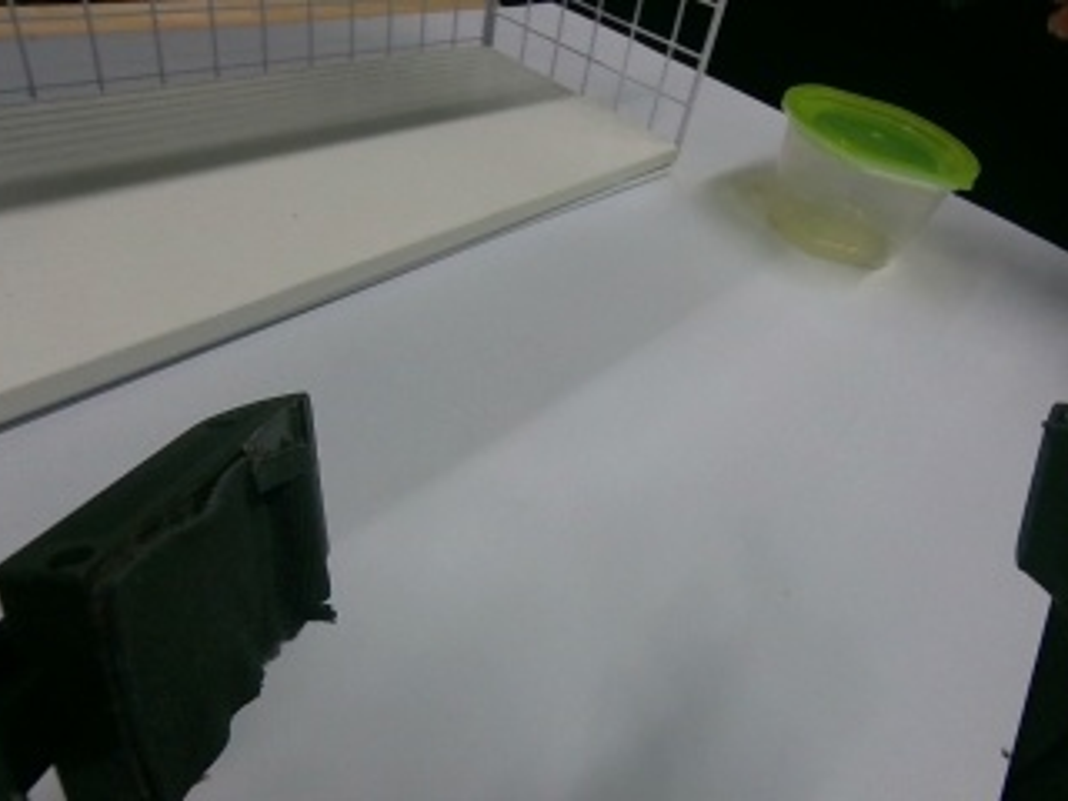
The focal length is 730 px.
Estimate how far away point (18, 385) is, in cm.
18.7
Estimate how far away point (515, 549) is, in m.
0.202
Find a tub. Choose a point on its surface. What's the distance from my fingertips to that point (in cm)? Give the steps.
Where the fingertips would meet: at (666, 449), depth: about 11.4 cm
Tub: at (872, 165), depth: about 33.5 cm
Ahead = object depth - fingertip depth = 33.5 - 11.4 = 22.1 cm
Right of the fingertips: about 11.5 cm
Down from the fingertips: about -11.7 cm
Total distance = sqrt(ahead^2 + right^2 + down^2) = sqrt(22.1^2 + 11.5^2 + (-11.7)^2) = 27.5 cm
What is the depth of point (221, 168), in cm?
28.4
